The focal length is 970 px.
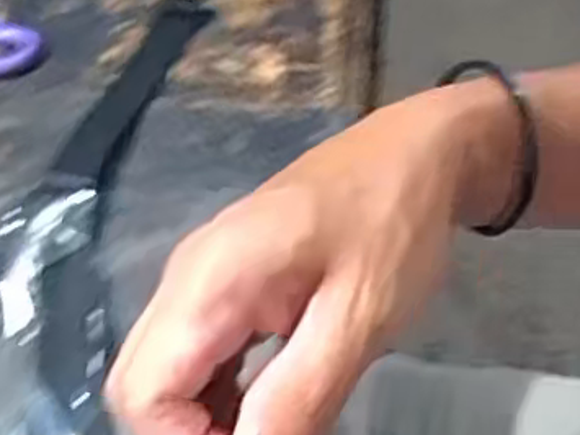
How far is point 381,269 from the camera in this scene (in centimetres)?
26.9

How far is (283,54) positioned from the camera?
0.529m

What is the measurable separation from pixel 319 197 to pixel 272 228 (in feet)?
0.058

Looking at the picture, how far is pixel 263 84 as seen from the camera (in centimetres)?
51.9

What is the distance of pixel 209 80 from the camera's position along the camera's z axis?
0.522m

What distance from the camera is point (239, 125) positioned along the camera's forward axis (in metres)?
0.496

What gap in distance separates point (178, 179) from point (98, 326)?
87 millimetres

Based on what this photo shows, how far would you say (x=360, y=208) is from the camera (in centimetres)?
27.2

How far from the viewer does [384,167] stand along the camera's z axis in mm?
284

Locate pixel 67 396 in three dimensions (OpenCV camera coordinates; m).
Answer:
(-0.089, 0.071, 0.406)

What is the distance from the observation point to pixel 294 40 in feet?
1.743

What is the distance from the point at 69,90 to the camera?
523mm

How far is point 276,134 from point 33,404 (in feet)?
0.560

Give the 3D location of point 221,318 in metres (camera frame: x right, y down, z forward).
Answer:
(-0.018, 0.026, 0.262)

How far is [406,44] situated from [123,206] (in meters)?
1.260

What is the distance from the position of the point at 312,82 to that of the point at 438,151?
0.767 ft

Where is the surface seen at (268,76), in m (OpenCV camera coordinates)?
(-0.011, -0.077, 0.522)
